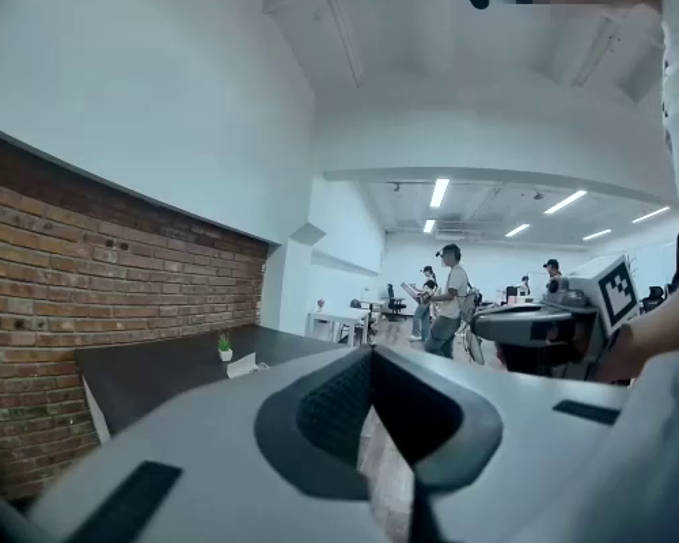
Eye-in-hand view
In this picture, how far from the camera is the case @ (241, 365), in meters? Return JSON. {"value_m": 0.817}
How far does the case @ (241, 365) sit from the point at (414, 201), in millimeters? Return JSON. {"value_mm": 4299}
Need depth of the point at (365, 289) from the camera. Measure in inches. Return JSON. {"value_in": 194.3}
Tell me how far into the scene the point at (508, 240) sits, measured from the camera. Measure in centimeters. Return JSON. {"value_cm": 446.2}
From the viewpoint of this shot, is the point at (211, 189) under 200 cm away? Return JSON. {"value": true}
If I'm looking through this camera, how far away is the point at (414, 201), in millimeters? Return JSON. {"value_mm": 4081}
